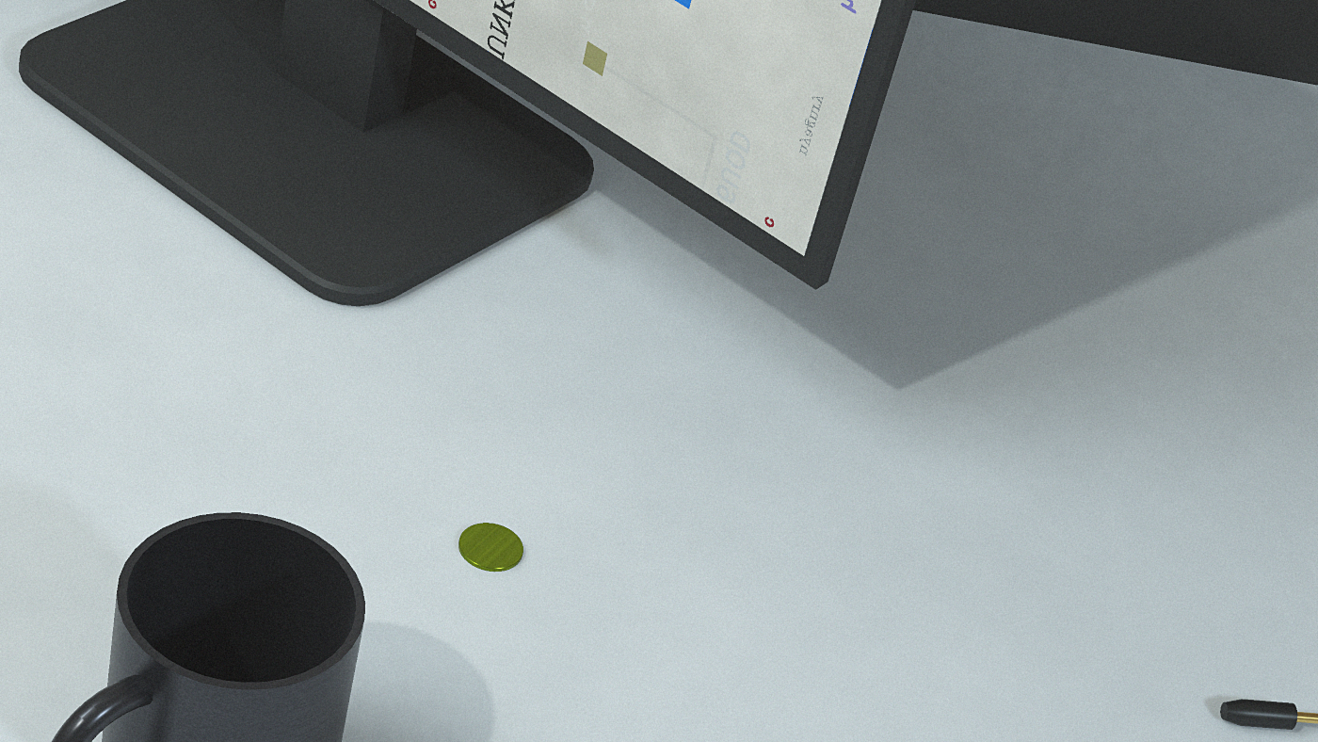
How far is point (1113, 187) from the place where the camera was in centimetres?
124.8

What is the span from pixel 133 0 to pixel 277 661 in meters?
0.425

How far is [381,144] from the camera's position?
113.5 cm

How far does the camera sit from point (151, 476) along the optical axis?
3.153ft

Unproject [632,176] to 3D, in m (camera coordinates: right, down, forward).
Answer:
(-0.012, -0.088, 1.173)

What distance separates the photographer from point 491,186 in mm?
1127

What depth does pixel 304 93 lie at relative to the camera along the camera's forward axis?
45.37 inches

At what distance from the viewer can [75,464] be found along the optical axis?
0.958m

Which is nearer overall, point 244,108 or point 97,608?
point 97,608

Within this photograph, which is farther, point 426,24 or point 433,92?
point 433,92

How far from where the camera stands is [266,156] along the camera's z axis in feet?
3.644

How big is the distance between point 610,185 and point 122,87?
8.62 inches

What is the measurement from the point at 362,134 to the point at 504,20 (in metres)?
0.124

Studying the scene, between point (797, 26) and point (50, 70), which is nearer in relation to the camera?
point (797, 26)

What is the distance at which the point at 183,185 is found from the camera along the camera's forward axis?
1086 millimetres

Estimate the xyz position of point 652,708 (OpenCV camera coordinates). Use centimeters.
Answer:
(-0.2, 12.1, 92.3)

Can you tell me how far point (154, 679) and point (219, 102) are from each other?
0.412 m

